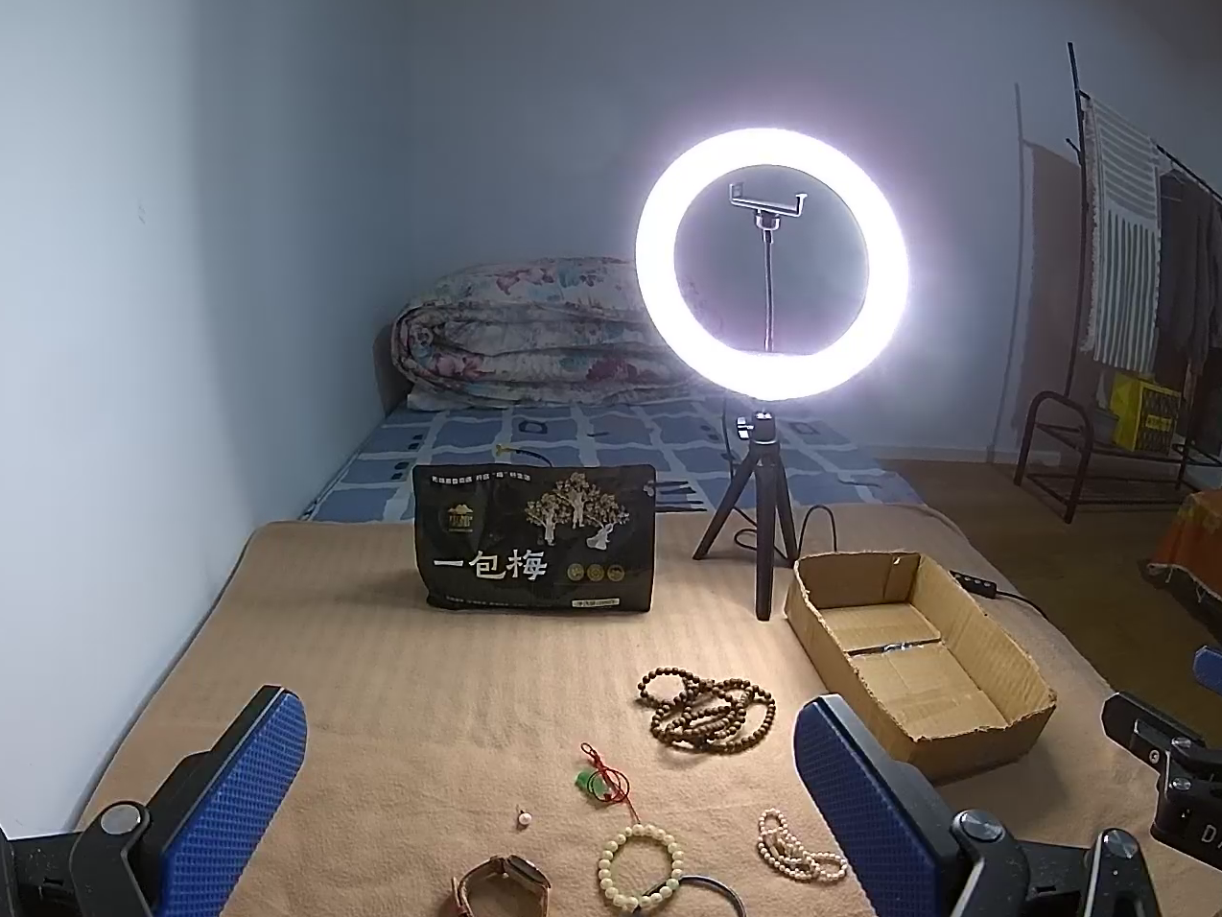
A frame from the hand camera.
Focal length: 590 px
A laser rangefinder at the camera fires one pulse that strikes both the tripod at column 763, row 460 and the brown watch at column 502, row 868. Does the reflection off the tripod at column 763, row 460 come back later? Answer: yes
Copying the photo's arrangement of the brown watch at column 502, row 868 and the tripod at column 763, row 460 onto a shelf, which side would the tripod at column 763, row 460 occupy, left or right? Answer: right
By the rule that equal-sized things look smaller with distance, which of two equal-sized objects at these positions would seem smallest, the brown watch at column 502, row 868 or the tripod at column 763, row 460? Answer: the tripod
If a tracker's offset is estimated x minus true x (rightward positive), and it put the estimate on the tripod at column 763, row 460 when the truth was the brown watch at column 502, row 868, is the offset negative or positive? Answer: positive
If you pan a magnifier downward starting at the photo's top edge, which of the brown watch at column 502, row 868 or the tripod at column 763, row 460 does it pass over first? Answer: the tripod
